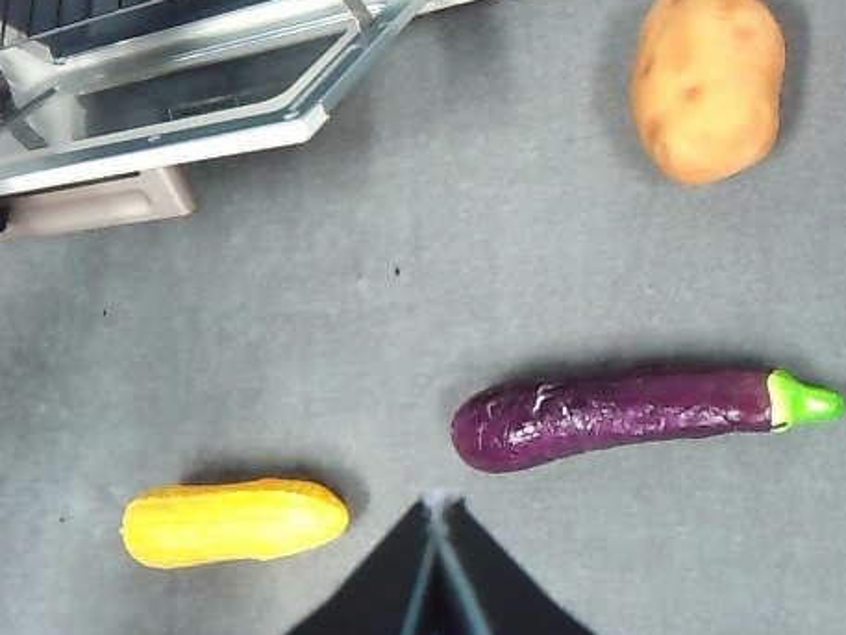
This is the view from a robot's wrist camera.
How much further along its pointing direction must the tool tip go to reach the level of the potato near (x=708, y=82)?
approx. 25.6 cm
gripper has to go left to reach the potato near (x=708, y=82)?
nope
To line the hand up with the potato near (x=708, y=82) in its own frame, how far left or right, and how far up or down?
right: 11.2 cm and up: 5.3 cm
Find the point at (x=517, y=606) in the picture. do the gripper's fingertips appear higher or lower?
higher
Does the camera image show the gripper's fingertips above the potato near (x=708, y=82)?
nope
